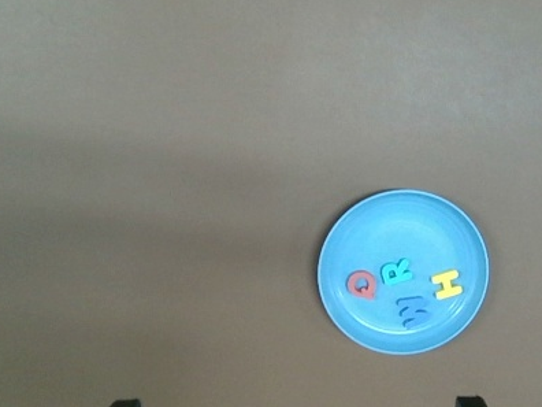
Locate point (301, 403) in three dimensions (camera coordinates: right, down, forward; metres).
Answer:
(0.039, 0.253, 0.664)

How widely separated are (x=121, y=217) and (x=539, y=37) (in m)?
0.520

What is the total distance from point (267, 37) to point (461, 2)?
0.712 feet

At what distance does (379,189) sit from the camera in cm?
60.6

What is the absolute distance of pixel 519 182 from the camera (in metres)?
0.585

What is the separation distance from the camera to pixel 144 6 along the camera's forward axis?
1.976 feet

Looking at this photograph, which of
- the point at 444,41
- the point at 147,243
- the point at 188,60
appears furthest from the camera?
the point at 147,243

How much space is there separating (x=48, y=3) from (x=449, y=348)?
0.610 meters

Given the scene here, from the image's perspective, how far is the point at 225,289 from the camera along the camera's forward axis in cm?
64.9

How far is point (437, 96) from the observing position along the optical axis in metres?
0.581

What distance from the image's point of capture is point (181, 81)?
61.1cm

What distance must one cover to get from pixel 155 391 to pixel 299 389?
7.14 inches

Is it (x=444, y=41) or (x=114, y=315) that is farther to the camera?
(x=114, y=315)

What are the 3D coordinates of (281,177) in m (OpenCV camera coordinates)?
(0.013, -0.030, 0.617)

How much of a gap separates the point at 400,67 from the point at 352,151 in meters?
0.107

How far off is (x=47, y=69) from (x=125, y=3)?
0.380 feet

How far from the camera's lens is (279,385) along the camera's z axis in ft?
2.176

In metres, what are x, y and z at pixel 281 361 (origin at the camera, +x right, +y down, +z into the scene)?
(0.014, 0.195, 0.657)

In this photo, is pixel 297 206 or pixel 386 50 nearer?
pixel 386 50

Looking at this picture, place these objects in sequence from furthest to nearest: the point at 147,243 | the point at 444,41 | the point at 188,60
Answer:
1. the point at 147,243
2. the point at 188,60
3. the point at 444,41

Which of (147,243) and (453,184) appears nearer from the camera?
(453,184)

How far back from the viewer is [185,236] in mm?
642

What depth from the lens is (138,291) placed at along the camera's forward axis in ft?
2.169
